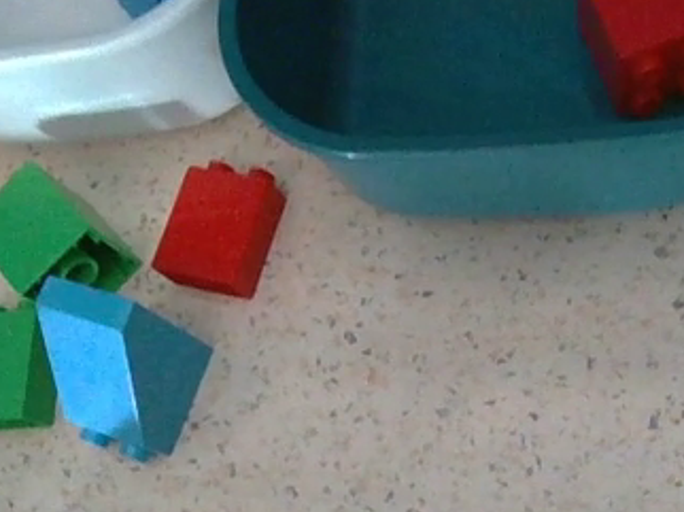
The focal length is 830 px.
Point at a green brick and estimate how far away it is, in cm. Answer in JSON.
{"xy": [1, 389], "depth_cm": 27.3}
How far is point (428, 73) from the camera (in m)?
0.283
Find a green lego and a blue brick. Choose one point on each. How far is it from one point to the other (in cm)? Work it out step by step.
Green lego: at (37, 232), depth: about 26.7 cm
Blue brick: at (128, 368), depth: about 23.8 cm
Offset in the image plane: about 6.0 cm
Depth offset = 26.7 - 23.8 = 2.9 cm
Distance = sqrt(offset in the image plane^2 + depth offset^2) = sqrt(6.0^2 + 2.9^2) = 6.7 cm
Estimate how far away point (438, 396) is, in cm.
25.7
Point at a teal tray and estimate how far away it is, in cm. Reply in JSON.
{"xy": [438, 83], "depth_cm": 28.1}
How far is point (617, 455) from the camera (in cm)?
24.1
